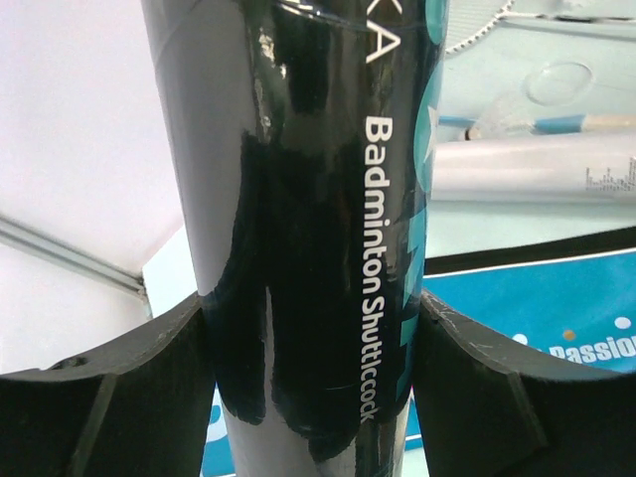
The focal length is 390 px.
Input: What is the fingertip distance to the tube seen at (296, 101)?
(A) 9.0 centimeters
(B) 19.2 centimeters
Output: (A) 9.0 centimeters
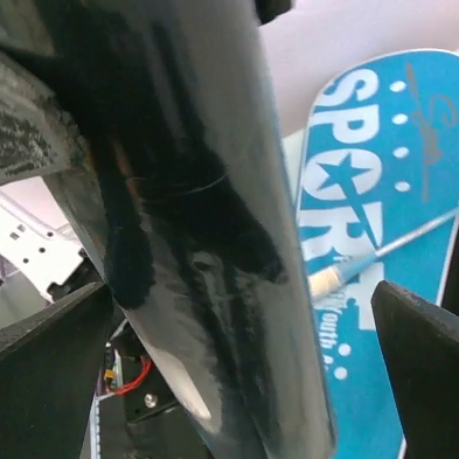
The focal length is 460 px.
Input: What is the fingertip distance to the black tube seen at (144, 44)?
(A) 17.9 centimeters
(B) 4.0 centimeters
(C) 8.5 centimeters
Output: (C) 8.5 centimeters
